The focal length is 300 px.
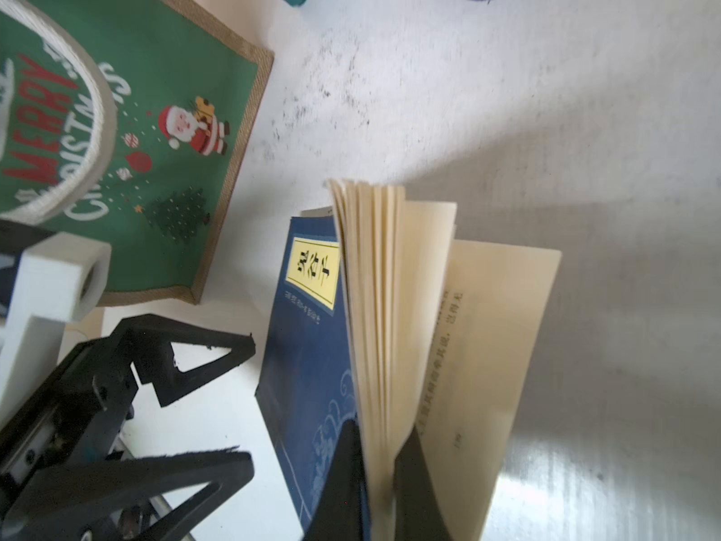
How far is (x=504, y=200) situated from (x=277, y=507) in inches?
9.67

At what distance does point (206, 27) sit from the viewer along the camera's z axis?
0.843ft

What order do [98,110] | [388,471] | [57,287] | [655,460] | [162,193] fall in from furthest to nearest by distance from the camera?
[162,193], [98,110], [57,287], [655,460], [388,471]

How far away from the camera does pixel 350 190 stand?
7.9cm

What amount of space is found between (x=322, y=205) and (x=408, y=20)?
125 millimetres

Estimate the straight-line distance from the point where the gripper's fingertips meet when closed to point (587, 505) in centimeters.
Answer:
9.3

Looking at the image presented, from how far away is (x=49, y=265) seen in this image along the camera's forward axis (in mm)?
140

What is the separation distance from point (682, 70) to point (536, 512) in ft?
0.565

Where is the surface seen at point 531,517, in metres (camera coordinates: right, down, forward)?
(0.072, 0.097, 0.127)

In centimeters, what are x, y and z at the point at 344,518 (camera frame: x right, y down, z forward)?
(-0.3, 4.6, 6.1)

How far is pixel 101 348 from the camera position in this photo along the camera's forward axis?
0.212 metres

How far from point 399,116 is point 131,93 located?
0.216 m

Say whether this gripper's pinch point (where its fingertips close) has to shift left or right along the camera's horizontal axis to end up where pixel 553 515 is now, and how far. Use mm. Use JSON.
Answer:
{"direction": "right", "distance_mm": 75}

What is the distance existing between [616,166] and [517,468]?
125 mm

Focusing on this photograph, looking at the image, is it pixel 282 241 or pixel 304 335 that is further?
pixel 282 241

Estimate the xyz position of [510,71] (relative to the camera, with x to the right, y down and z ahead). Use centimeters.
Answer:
(7.5, -9.4, 14.8)

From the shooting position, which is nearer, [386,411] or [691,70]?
[386,411]

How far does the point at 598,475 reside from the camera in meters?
0.115

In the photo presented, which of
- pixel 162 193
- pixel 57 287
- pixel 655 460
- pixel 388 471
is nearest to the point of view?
pixel 388 471

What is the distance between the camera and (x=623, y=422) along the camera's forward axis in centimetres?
11.1

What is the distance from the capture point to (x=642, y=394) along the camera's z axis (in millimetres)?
109

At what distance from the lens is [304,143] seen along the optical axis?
246 mm

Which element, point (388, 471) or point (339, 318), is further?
point (339, 318)

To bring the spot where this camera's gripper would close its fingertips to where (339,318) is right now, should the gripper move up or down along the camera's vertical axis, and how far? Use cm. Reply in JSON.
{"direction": "up", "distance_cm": 2.9}

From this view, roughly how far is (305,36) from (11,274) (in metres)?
0.251

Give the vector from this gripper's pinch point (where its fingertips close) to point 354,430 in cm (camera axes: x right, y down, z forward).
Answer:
(-0.5, -0.6, -0.8)

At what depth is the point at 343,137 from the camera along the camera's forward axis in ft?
0.717
